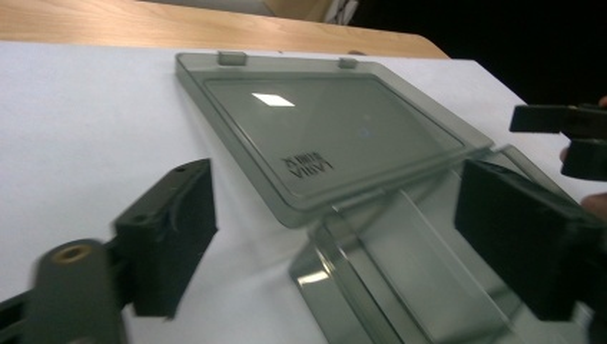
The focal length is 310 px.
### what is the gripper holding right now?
nothing that i can see

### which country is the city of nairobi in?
nairobi is in kenya.

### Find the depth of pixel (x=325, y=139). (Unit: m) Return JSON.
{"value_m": 0.209}

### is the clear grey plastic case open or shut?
it's open, with its lid laid back.

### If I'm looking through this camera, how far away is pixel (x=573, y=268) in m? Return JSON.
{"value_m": 0.063}

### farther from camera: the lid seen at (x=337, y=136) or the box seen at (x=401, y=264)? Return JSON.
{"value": "lid"}

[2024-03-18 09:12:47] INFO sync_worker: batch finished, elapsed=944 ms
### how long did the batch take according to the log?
it took 944 ms.

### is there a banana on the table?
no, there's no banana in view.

